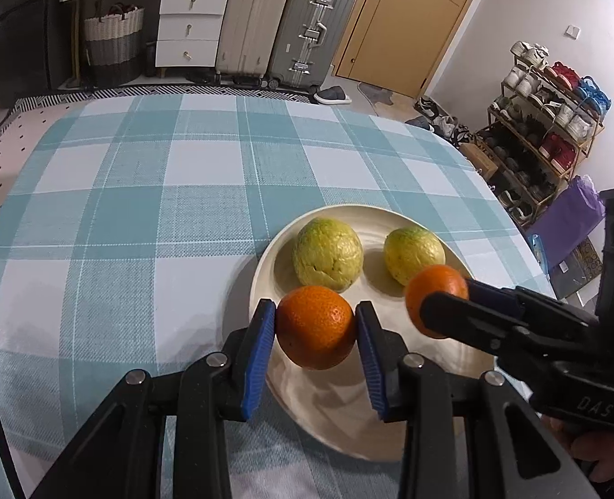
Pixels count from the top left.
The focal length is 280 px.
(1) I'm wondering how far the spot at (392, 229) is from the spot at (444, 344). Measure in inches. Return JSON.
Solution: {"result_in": 4.8}
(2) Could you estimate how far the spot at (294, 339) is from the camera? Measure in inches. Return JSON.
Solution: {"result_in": 4.6}
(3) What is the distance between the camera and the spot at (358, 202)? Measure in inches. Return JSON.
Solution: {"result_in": 11.8}
